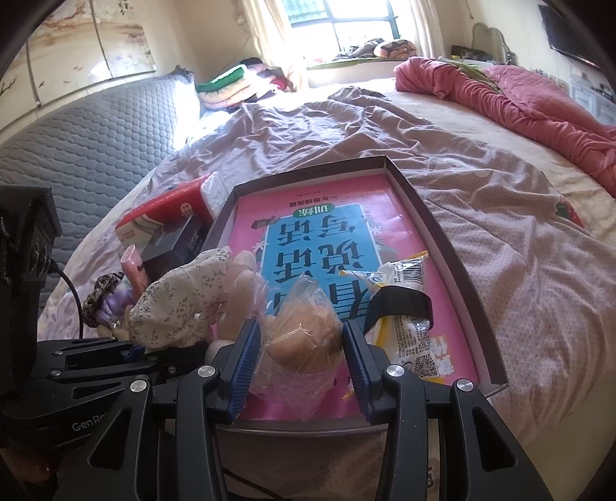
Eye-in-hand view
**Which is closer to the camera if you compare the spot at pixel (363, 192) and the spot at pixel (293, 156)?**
The spot at pixel (363, 192)

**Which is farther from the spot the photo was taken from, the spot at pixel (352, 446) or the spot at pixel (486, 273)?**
The spot at pixel (486, 273)

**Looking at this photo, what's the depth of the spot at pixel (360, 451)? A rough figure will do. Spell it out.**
One hundred sixteen millimetres

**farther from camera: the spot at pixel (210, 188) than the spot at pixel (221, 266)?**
Yes

